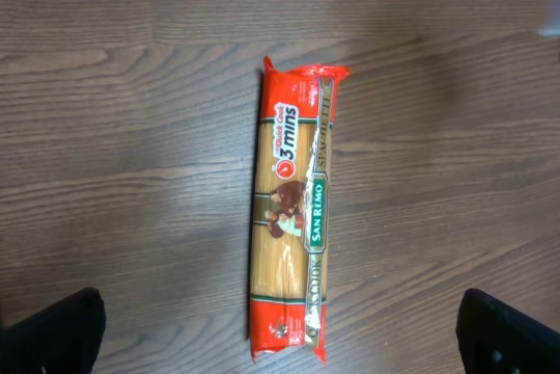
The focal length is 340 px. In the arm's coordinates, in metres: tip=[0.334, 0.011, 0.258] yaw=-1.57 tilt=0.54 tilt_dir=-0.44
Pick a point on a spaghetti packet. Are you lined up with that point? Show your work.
Spaghetti packet: pixel (292, 171)
Where the gripper would land: (211, 225)
Offset right in the image ≈ 0.076 m
Offset up in the image ≈ 0.056 m
Image right, in the arm's axes = (cos(yaw), sin(yaw)) = (cos(-1.57), sin(-1.57)) = (0.001, -1.000)
Image up, in the arm's axes = (-sin(yaw), cos(yaw)) = (1.000, 0.001)
Move = offset right × image right + offset up × image up = 0.076 × (0.001, -1.000) + 0.056 × (1.000, 0.001) = (0.056, -0.076) m
New position = tip + move = (0.334, 0.011) + (0.056, -0.076) = (0.390, -0.065) m
Distance to move = √(0.056² + (-0.076)²) = 0.094 m
Lined up (within 0.02 m)? 0.094 ≥ 0.02, so no
